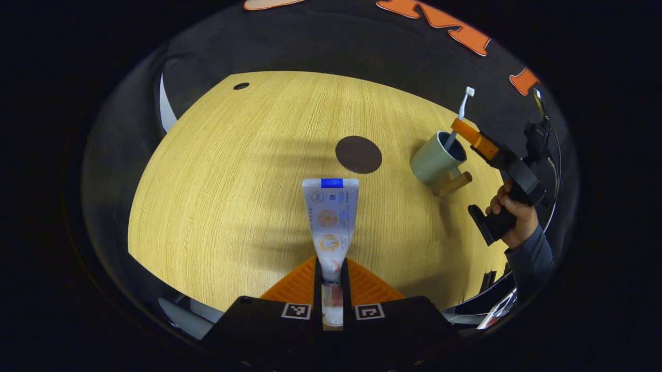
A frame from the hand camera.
In the camera view, does sliding the cup at pixel (x=434, y=157) toward the toothpaste at pixel (x=331, y=214) mean moving it right or left?
A) right
B) left
B)
Suppose the image were accidentally flipped top-to-bottom. On which side of centre would the cup at pixel (x=434, y=157) then be, left or right?
A) right
B) left
A)
